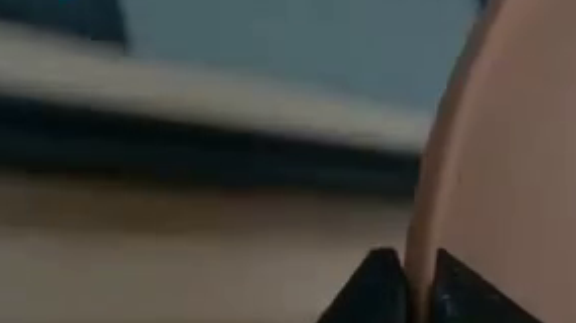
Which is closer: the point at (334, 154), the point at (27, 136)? The point at (27, 136).
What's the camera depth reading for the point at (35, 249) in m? 0.180m.
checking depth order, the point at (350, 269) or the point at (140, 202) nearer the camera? The point at (140, 202).
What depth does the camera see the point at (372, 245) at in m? 0.247m.
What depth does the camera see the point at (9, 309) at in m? 0.174m.
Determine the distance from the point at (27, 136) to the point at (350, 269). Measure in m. 0.118m.
